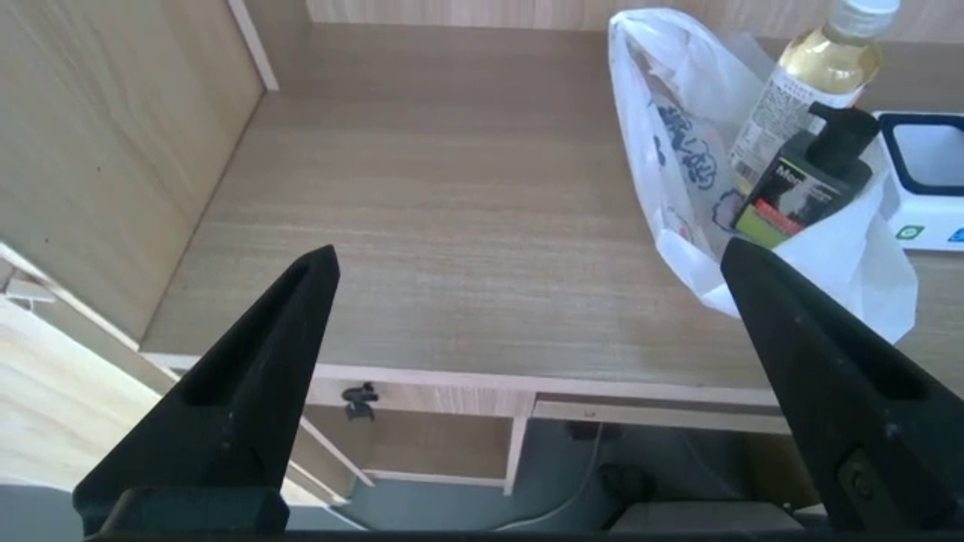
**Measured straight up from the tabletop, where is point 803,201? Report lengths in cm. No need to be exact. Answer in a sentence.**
Measured up from the tabletop, point 803,201 is at 7 centimetres.

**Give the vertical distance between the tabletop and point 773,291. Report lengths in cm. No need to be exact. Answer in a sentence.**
Relative to the tabletop, the height of point 773,291 is 25 centimetres.

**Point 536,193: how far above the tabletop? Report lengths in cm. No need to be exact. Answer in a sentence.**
Measured up from the tabletop, point 536,193 is at 0 centimetres.

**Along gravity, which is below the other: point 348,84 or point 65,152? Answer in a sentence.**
The one that's lower is point 348,84.

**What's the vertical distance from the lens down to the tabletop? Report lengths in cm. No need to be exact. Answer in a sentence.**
The lens's height over the tabletop is 34 centimetres.

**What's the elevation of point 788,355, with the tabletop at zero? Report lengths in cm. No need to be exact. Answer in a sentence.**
Relative to the tabletop, the height of point 788,355 is 25 centimetres.

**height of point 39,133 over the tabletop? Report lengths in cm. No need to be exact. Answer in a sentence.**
Point 39,133 is 15 centimetres above the tabletop.

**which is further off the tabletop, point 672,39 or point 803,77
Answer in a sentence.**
Of point 672,39 and point 803,77, point 803,77 is higher.

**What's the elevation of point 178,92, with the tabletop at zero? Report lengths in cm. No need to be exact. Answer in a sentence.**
Point 178,92 is 9 centimetres above the tabletop.

